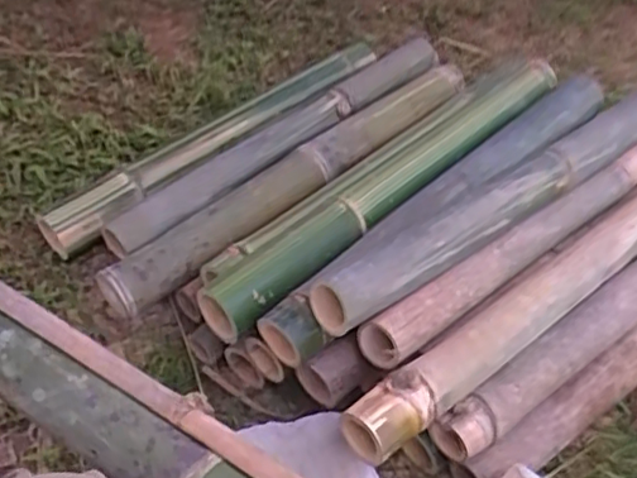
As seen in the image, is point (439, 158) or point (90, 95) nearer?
point (439, 158)

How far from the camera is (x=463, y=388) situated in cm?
70.0

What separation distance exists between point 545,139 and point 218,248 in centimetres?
43.4

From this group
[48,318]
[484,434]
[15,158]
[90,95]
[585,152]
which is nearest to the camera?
[48,318]

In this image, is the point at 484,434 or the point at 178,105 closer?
the point at 484,434

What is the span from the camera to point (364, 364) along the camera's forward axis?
753mm

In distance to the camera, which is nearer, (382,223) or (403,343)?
(403,343)

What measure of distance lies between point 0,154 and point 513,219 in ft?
2.288

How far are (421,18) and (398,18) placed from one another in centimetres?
4.9

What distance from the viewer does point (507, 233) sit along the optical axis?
0.820 meters

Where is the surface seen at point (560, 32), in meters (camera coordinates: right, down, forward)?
(0.482, -0.412, 1.464)

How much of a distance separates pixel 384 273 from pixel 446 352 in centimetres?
9.8

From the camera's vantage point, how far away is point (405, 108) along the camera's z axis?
41.12 inches

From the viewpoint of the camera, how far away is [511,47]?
1406 millimetres

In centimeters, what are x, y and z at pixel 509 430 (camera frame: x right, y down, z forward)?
(19.1, 19.1, 73.4)

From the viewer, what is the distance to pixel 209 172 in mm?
931

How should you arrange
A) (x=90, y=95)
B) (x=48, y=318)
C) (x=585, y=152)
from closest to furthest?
(x=48, y=318), (x=585, y=152), (x=90, y=95)

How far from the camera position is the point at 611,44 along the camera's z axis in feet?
4.680

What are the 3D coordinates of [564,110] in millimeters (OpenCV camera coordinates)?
(320, -167, 957)

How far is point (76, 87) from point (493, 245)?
722 mm

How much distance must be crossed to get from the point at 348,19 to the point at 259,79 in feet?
1.004

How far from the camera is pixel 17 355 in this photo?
1.984 ft

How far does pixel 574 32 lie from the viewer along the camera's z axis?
1.469 meters
